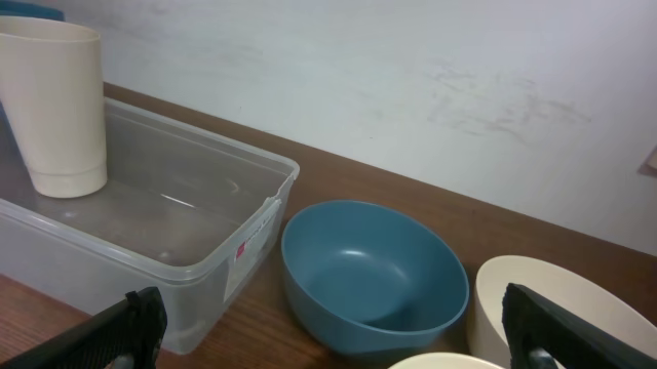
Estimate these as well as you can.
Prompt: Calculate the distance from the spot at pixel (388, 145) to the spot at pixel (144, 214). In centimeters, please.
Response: 41.8 cm.

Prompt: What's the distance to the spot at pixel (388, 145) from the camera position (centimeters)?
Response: 61.8 cm.

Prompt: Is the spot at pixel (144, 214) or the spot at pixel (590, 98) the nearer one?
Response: The spot at pixel (144, 214).

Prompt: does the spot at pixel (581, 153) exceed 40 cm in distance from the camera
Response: Yes.

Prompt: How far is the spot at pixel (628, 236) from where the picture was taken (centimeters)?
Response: 57.6 cm.

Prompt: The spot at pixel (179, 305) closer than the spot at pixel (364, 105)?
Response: Yes.

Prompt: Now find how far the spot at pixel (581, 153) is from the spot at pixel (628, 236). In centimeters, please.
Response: 18.4 cm.

